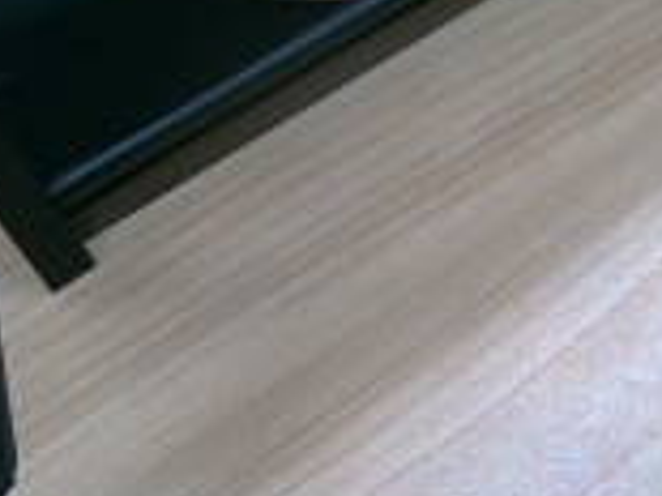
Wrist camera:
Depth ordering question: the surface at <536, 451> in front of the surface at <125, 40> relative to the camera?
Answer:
yes
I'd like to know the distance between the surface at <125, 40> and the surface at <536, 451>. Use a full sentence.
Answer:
Taking depth into account, the surface at <125, 40> and the surface at <536, 451> are 10.5 cm apart.
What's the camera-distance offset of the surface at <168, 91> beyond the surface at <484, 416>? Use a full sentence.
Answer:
Along the optical axis, the surface at <168, 91> is offset behind the surface at <484, 416> by 4.5 cm.
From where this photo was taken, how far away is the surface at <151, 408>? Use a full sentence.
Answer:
The surface at <151, 408> has a depth from the camera of 12.1 cm.
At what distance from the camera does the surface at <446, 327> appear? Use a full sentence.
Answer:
From where the picture was taken, the surface at <446, 327> is about 11.9 cm away.
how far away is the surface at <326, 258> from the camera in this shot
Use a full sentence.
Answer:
The surface at <326, 258> lies at roughly 13.3 cm from the camera.
